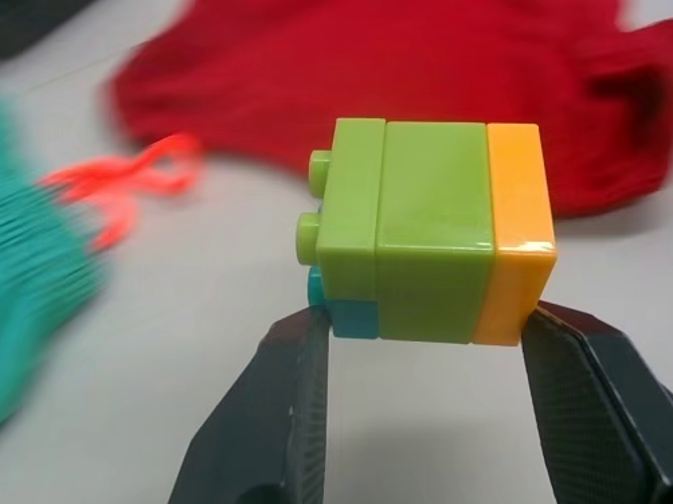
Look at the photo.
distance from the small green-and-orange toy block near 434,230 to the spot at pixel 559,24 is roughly 24.5 cm
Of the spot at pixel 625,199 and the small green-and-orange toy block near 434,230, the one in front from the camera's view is the small green-and-orange toy block near 434,230.
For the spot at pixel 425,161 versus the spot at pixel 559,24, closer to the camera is the spot at pixel 425,161.
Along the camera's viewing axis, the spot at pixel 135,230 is 22.3 cm out.
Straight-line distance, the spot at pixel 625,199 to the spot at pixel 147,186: 19.4 cm.
